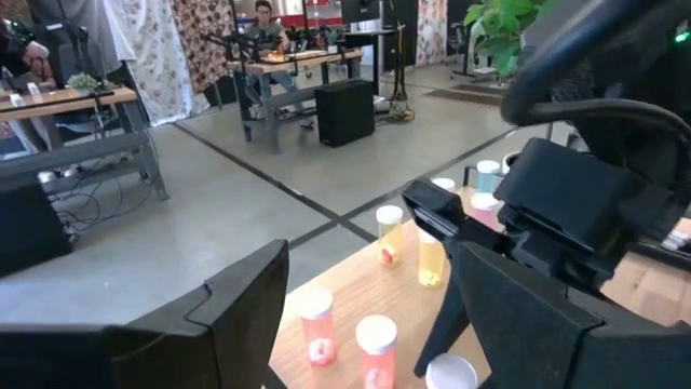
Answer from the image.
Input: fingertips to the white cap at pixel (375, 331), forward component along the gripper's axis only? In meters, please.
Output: 0.089 m
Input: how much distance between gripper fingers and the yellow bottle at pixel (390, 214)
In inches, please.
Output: 10.0 in
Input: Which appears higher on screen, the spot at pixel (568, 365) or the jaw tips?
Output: the jaw tips
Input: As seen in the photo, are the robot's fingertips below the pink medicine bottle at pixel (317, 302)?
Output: no
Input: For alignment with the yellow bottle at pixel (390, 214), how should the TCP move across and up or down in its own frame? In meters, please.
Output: 0.033 m right, then 0.085 m down
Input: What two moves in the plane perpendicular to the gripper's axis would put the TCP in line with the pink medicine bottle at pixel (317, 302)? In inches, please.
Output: 1.3 in left, then 4.1 in down
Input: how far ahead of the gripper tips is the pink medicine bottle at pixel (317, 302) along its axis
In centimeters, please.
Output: 11.8 cm
